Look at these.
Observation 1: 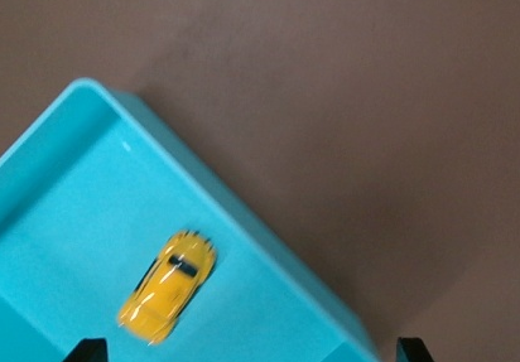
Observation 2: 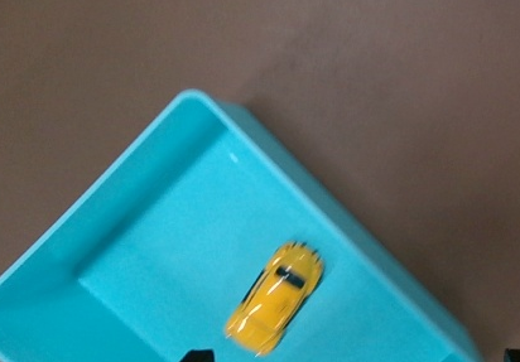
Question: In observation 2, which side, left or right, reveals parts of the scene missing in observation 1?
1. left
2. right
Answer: 1

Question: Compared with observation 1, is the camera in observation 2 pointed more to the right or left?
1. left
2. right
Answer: 1

